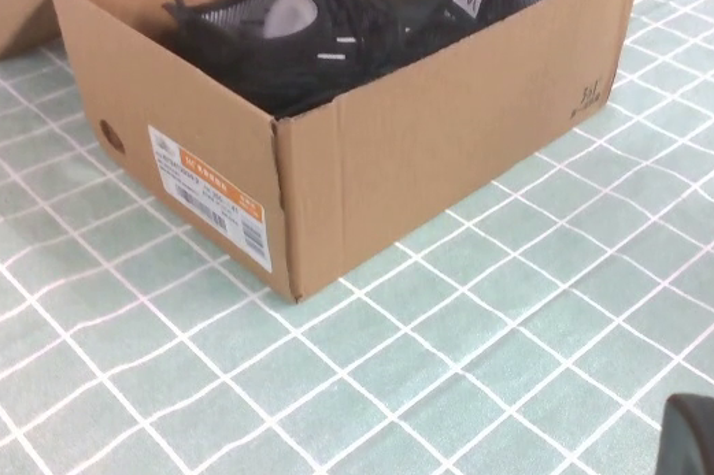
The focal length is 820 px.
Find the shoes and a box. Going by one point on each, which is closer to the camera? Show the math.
Shoes: at (321, 30), depth ≈ 51.1 cm
Box: at (429, 133), depth ≈ 46.2 cm
Depths: 46.2 < 51.1
Answer: box
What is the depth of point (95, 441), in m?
0.39
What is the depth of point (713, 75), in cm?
63.1
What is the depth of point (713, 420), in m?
0.10
